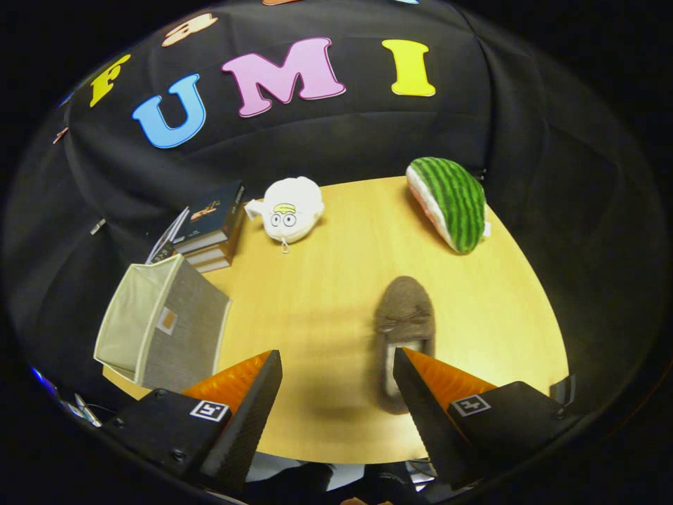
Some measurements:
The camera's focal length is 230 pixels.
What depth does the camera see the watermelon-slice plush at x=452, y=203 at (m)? 0.393 m
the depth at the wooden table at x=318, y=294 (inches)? 17.0 in
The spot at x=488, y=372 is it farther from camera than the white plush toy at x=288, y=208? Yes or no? No
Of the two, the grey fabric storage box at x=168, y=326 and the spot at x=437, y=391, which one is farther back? The grey fabric storage box at x=168, y=326
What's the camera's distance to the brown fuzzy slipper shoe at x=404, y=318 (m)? 0.286 m
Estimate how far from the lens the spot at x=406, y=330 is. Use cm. 26.9 cm
